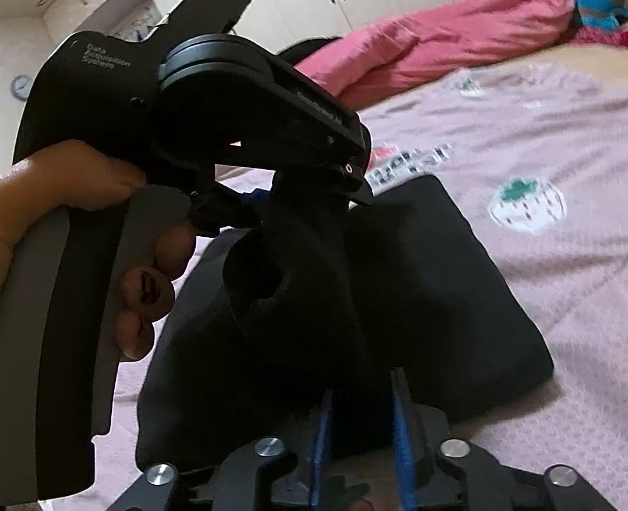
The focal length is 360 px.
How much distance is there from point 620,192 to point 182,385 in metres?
0.306

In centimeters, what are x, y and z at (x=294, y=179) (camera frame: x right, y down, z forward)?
(-0.9, -3.3, 15.3)

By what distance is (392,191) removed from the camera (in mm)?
297

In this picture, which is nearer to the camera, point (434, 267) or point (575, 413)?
point (575, 413)

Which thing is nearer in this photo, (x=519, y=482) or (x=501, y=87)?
(x=519, y=482)

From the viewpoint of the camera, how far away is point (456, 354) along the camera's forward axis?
0.140 meters

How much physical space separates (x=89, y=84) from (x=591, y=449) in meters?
0.192

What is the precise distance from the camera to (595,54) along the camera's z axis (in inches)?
23.25

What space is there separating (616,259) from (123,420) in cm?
37.9

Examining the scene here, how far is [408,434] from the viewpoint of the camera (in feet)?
0.261

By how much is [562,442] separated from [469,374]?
49mm

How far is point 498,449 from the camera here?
0.105 meters

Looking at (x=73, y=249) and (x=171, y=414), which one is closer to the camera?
(x=73, y=249)

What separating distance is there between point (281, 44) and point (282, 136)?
8.704ft

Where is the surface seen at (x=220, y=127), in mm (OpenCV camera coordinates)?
(-31, -42, 109)

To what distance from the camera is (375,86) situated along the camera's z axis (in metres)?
0.862

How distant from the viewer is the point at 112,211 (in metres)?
0.101

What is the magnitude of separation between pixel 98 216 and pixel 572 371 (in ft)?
0.594

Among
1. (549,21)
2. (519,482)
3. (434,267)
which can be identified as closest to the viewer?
(519,482)

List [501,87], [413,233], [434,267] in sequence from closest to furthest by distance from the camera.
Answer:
1. [434,267]
2. [413,233]
3. [501,87]

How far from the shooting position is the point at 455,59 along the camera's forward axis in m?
0.807

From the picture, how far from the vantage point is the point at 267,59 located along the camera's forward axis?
0.106 m

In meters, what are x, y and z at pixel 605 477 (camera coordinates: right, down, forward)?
(0.092, 0.070, 0.069)
